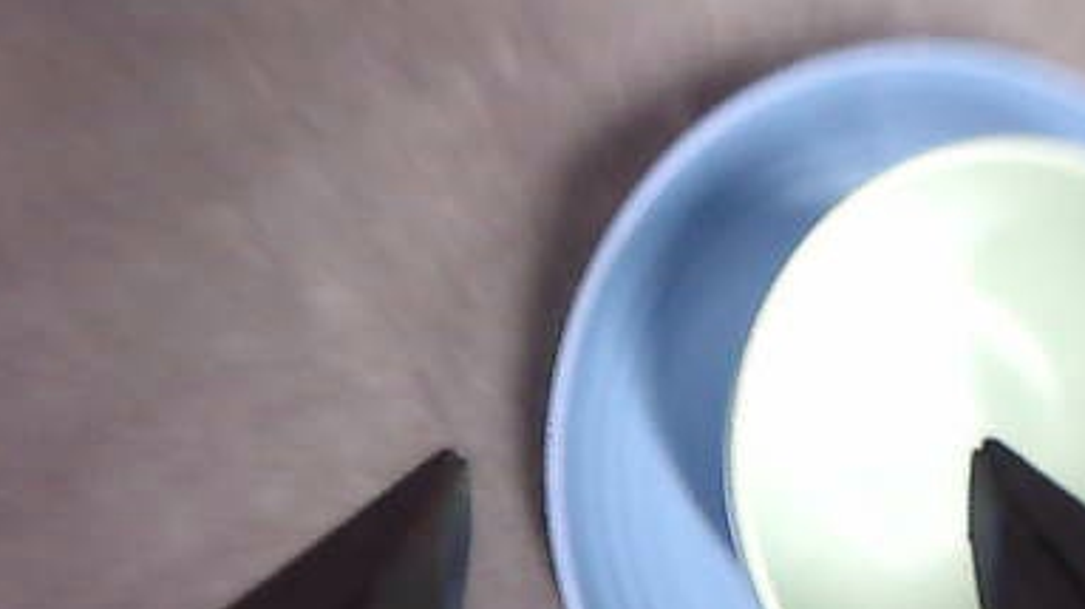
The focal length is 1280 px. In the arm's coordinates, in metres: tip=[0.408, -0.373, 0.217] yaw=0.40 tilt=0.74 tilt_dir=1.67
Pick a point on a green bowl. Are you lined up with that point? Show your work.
Green bowl: at (1026, 293)
Going straight down, the gripper lands at: (524, 569)
Gap right in the picture ≈ 0.123 m
Gap up in the picture ≈ 0.067 m
Picture right, in the arm's axes = (cos(yaw), sin(yaw)) = (cos(0.40), sin(0.40)) = (0.921, 0.389)
Picture up, in the arm's axes = (-sin(yaw), cos(yaw)) = (-0.389, 0.921)
Move = gap right · picture right + gap up · picture up = 0.123 · (0.921, 0.389) + 0.067 · (-0.389, 0.921) = (0.087, 0.110) m
Goal = tip + move = (0.408, -0.373) + (0.087, 0.110) = (0.495, -0.263) m
Distance to move = √(0.087² + 0.110²) = 0.140 m
Lined up (within 0.02 m)? 0.140 ≥ 0.02, so no
